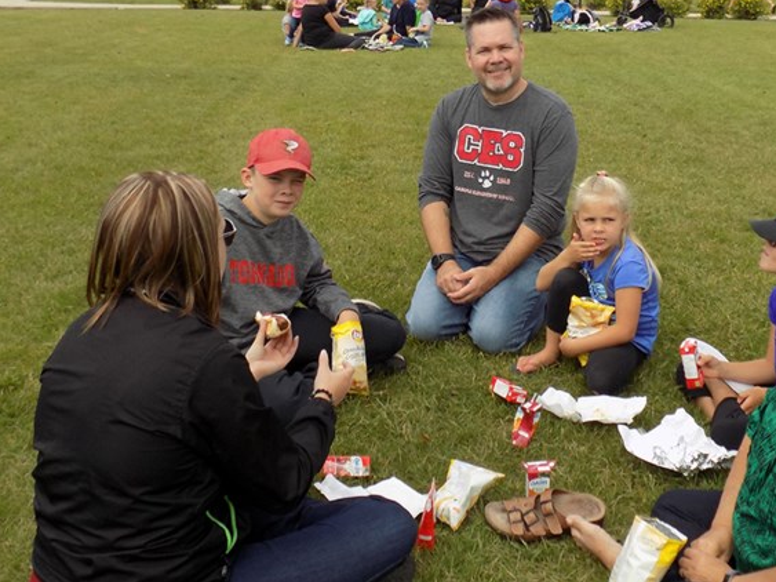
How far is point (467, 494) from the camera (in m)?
3.389
